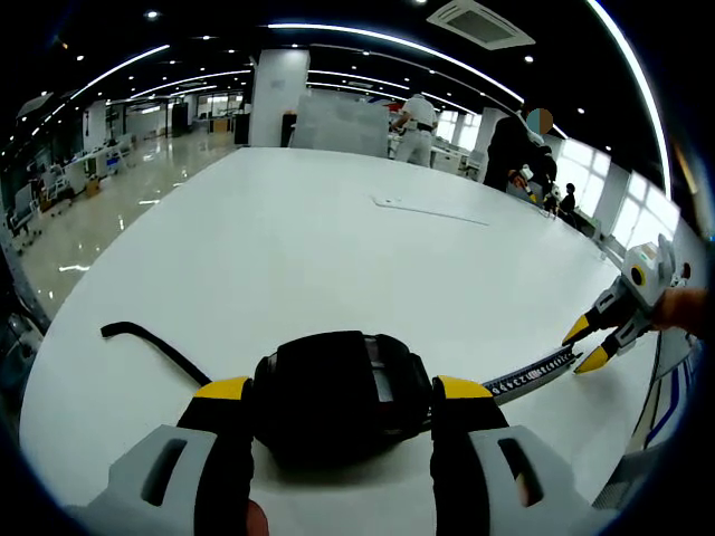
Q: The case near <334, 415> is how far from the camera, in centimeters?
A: 7.2 cm.
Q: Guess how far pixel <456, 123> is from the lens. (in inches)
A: 200.2 in.
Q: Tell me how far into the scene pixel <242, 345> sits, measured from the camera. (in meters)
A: 0.165 m.
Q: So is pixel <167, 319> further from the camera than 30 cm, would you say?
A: Nope.
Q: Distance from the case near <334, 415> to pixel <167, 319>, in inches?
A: 7.3 in.
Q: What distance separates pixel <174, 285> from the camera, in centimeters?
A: 19.5 cm.
